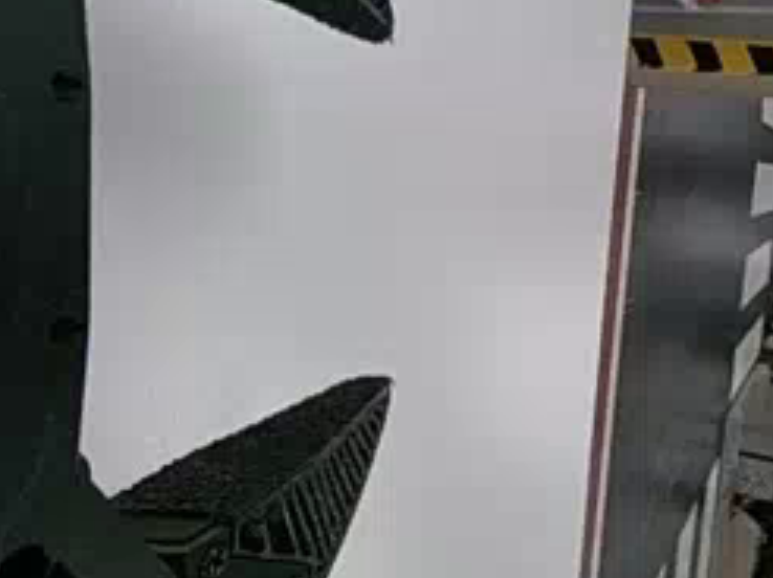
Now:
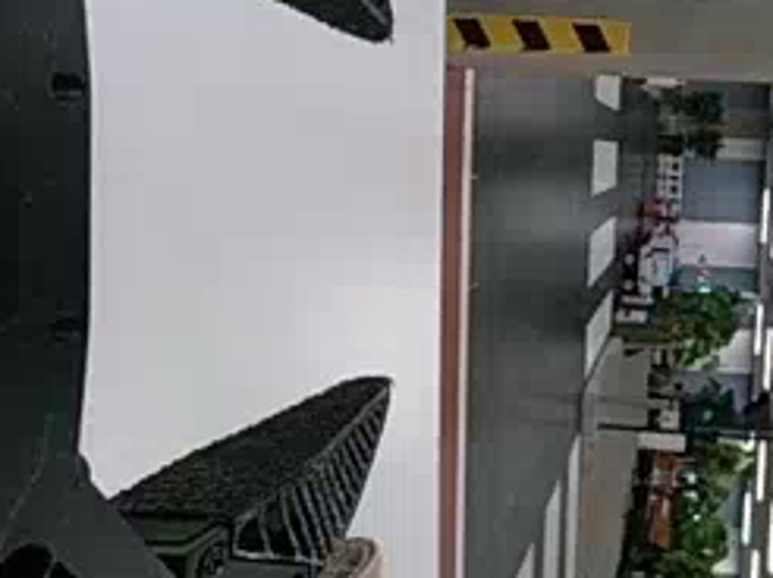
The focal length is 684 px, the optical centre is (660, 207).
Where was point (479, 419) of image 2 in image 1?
[623, 433]
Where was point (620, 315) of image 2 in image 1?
[770, 341]
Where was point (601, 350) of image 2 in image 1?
[748, 375]
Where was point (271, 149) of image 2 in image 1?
[441, 178]
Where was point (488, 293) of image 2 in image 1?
[642, 309]
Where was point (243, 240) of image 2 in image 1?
[404, 276]
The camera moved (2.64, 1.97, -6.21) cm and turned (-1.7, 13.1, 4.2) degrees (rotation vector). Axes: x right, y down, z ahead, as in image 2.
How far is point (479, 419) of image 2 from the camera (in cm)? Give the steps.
In image 1: (623, 433)
Lens distortion: small
Corrected for the turn = (623, 433) rotated by (1.7, -13.1, -4.2) degrees = (479, 426)
Shift in y = 426 - 419 = 7 px, too small to triangulate
Depth ~ 357.4 cm
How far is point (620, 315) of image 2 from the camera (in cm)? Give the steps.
In image 1: (770, 341)
Lens distortion: small
Corrected for the turn = (770, 341) rotated by (1.7, -13.1, -4.2) degrees = (621, 316)
Shift in x = 621 - 620 = 1 px, too small to triangulate
Depth ~ 926.0 cm
